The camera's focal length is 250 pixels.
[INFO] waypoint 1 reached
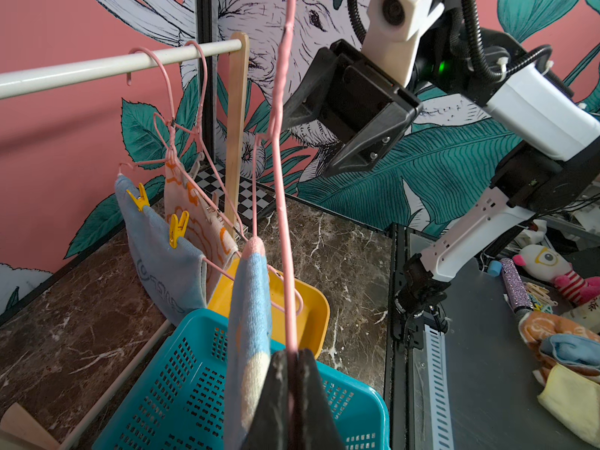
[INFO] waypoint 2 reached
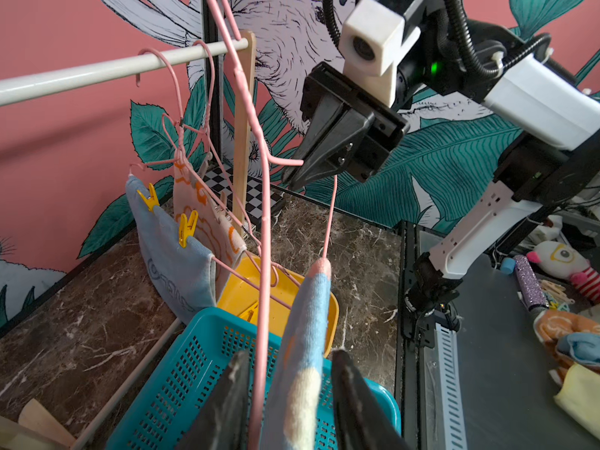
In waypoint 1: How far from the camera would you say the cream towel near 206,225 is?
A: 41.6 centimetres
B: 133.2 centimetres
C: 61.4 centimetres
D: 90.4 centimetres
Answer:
A
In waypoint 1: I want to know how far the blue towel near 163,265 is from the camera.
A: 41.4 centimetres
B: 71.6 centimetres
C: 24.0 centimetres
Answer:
A
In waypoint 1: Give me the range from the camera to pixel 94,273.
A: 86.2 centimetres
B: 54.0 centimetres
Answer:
B
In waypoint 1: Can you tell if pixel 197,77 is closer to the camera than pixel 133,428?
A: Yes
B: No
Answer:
B
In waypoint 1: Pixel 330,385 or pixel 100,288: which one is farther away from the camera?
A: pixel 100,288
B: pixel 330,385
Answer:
A
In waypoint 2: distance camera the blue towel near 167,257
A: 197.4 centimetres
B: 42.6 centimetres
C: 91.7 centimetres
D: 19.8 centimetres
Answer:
B
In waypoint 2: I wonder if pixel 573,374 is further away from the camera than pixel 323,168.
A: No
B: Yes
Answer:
B
